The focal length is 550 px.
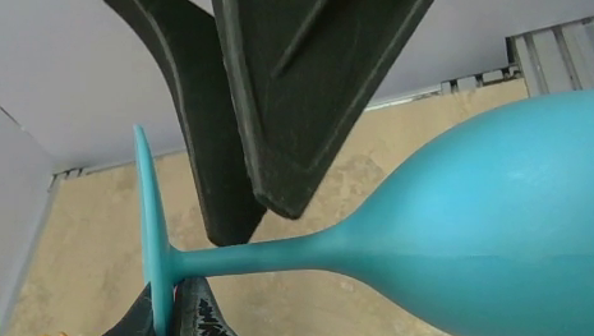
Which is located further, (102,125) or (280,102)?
(102,125)

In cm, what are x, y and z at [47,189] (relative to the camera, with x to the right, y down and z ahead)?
(-43.4, 3.7, 90.3)

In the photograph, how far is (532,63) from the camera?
689 millimetres

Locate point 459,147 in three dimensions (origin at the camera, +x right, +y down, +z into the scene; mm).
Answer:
(39, -5, 142)

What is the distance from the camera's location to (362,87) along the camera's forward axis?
14.8 cm

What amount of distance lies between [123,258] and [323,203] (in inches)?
11.35

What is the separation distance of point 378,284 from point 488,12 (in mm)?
610

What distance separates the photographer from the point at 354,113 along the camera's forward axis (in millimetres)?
146

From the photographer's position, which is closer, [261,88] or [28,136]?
[261,88]

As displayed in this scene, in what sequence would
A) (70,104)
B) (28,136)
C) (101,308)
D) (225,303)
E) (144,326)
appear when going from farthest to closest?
(28,136), (70,104), (101,308), (225,303), (144,326)

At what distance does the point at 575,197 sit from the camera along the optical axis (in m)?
0.126

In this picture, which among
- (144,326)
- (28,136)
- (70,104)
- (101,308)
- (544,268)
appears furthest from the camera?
(28,136)

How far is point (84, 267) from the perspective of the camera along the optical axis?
742 millimetres

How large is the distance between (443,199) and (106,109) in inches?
30.65

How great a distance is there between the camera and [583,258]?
0.124 metres

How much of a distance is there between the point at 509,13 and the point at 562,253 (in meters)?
0.624

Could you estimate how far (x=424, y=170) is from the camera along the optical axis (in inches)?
5.60

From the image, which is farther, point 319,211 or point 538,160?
point 319,211

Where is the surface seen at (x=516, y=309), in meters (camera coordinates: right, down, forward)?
(0.049, 0.032, 0.131)

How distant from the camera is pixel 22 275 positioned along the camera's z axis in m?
0.779

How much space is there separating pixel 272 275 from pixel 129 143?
0.401 meters

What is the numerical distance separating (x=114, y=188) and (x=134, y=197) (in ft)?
0.174

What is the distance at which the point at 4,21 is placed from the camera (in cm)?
70.7
